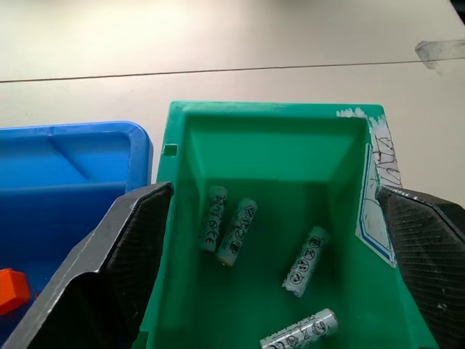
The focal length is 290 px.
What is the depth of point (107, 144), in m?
0.18
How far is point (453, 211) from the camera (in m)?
0.07
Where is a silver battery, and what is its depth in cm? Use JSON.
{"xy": [296, 281], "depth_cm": 18.0}
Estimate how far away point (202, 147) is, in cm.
18.8
